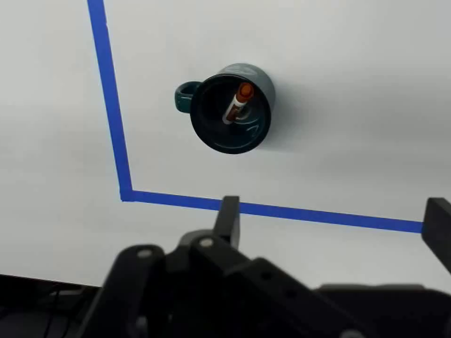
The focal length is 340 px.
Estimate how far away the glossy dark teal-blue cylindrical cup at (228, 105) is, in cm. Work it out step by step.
Physical size ≈ 10.1 cm
Endpoints: (216, 74), (247, 151)
Apparent size = √((247 − 216)² + (151 − 74)²) = 83 px
Depth = focal length × physical size ÷ apparent size = 340 × 10.1 ÷ 83 = 41.4 cm
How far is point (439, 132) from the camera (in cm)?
49.4
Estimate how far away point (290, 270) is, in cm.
66.2
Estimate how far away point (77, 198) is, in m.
0.65
